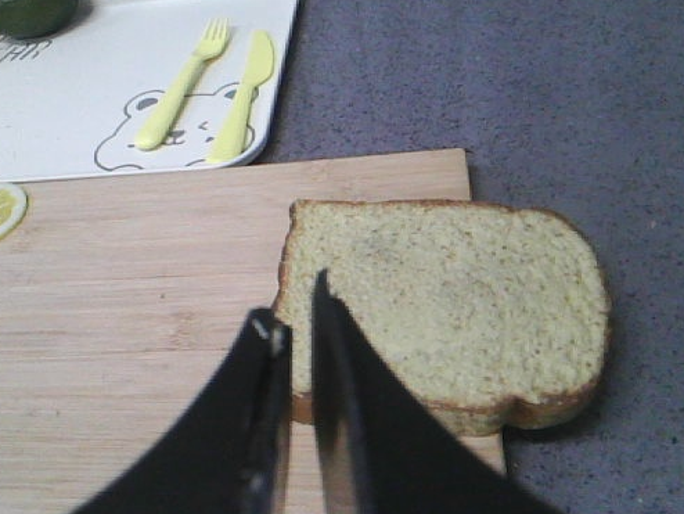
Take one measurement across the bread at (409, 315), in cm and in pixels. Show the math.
Actual span ~ 13.8 cm
Edges: (274, 307), (609, 327)
Apparent span = sqrt((609 - 274)**2 + (327 - 307)**2) = 336 px
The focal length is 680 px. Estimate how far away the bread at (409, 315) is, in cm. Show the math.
Distance = focal length * actual span / apparent span = 680 * 13.8 / 336 = 27.9 cm
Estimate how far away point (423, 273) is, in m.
0.308
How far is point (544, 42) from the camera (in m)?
0.478
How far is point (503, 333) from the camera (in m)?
0.277
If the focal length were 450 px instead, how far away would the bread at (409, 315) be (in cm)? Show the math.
Distance = focal length * actual span / apparent span = 450 * 13.8 / 336 = 18.5 cm
